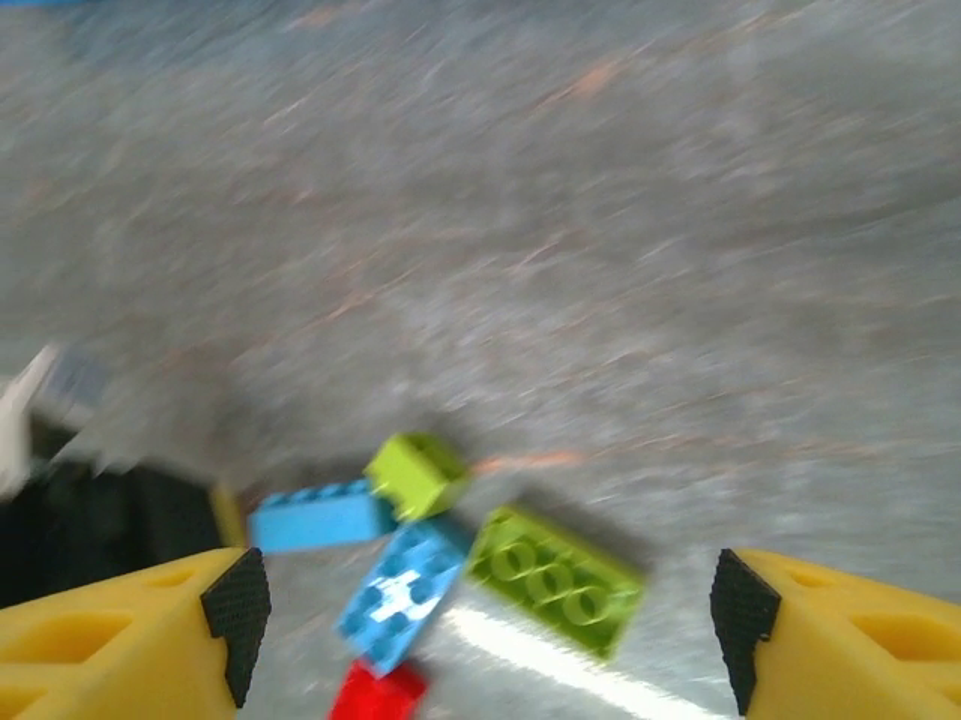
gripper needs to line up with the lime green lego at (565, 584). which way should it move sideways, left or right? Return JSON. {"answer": "right"}
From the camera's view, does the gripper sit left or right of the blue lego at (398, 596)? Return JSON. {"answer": "right"}
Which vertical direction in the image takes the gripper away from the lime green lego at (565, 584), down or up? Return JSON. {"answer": "up"}
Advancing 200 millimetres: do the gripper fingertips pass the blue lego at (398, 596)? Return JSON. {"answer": true}
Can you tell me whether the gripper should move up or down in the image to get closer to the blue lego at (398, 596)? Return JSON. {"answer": "down"}
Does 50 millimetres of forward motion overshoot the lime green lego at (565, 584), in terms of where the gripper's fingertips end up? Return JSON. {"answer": false}
